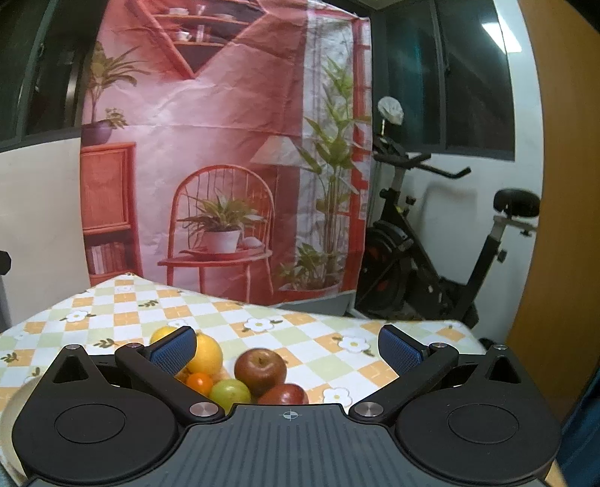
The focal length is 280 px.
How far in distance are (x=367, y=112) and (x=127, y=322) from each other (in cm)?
128.6

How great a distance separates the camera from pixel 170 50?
71.1cm

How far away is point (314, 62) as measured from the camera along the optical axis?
0.973 m

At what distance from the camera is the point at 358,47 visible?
104.2 centimetres

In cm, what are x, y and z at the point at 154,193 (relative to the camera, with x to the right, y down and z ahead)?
(-45.1, -23.7, 85.4)

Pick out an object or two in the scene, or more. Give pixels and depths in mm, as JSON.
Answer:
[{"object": "yellow citrus", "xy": [206, 354], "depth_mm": 339}, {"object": "tangerine", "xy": [200, 382], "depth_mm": 307}, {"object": "red apple", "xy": [261, 367], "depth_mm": 316}, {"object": "green apple", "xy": [230, 390], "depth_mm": 284}]

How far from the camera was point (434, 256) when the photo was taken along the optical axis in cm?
137.1

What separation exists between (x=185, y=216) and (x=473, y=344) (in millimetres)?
931

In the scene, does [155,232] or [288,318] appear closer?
[288,318]

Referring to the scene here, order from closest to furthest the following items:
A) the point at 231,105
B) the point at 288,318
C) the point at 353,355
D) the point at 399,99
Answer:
1. the point at 353,355
2. the point at 288,318
3. the point at 231,105
4. the point at 399,99

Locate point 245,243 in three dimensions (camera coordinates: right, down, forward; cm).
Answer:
(-16.5, -7.6, 107.2)

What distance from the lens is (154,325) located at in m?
0.471

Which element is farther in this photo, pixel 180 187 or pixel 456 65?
pixel 456 65

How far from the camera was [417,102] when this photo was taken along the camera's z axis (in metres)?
1.509

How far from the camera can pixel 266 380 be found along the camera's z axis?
309mm

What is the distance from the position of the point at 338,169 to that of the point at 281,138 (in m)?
0.305

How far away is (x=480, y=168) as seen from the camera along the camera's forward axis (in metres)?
1.065

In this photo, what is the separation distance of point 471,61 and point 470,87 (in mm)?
185
